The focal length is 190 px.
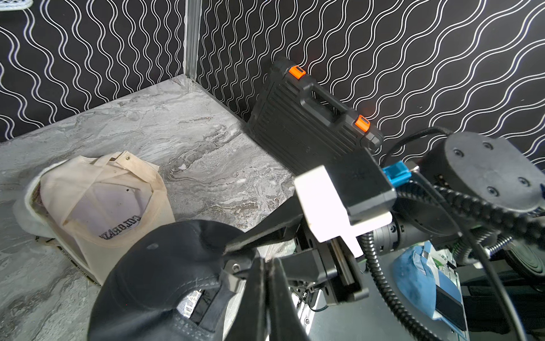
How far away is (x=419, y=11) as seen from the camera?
38.2 centimetres

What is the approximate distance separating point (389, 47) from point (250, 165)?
0.477m

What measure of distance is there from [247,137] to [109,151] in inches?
16.14

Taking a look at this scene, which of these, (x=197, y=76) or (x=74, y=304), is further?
(x=197, y=76)

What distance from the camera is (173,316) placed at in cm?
18.0

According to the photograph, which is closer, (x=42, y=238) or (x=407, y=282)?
(x=42, y=238)

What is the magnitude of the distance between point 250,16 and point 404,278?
0.866m

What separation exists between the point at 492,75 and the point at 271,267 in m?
0.562

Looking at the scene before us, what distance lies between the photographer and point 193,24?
689 millimetres

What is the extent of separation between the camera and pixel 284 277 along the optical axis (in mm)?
78

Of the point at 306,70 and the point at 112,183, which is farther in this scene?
the point at 306,70

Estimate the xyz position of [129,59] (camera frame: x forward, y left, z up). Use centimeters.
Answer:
(59.0, 43.0, 29.5)

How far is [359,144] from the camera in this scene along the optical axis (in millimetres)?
511

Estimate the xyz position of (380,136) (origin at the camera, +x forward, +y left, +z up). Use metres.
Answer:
(0.506, -0.298, 0.061)

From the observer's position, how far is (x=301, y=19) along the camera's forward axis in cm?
50.5

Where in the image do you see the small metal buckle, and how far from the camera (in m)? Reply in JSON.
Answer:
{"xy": [234, 267], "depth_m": 0.179}

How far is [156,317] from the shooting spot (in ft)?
0.575

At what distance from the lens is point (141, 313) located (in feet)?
0.563
